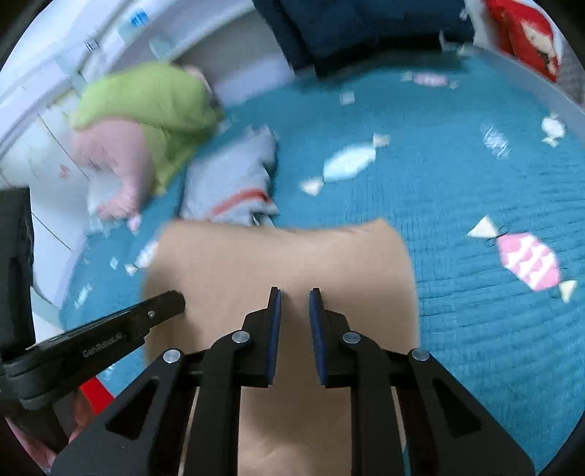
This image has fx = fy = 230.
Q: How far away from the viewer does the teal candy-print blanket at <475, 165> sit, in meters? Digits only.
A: 0.245
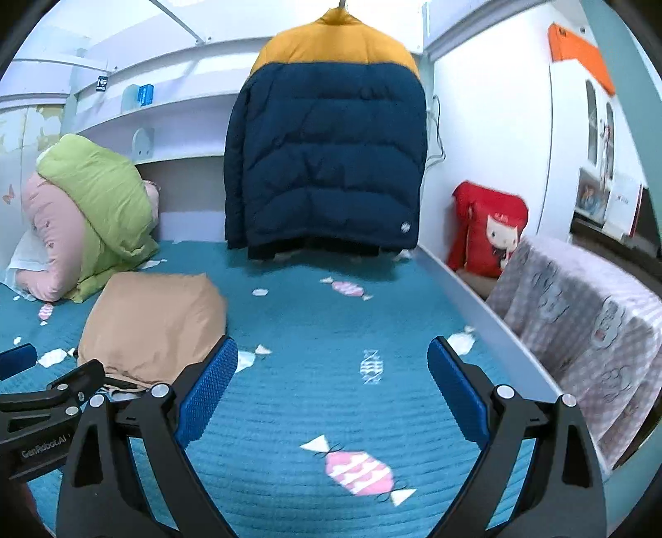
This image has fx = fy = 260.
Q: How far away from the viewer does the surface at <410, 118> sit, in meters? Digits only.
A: 0.566
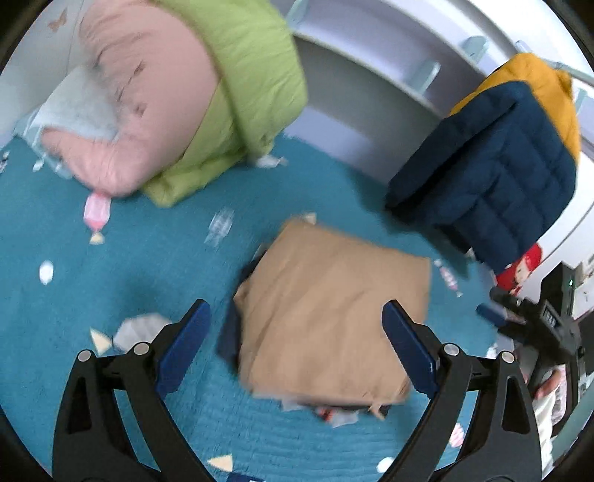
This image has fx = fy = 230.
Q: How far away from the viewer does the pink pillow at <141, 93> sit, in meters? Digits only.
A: 0.248
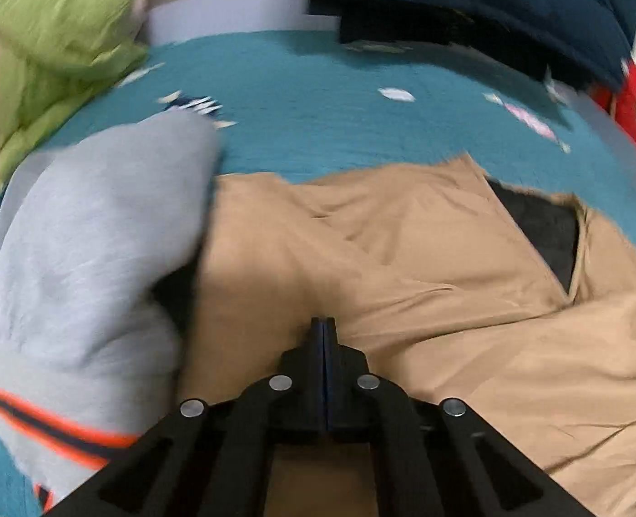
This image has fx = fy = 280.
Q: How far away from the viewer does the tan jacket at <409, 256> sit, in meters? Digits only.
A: 0.136
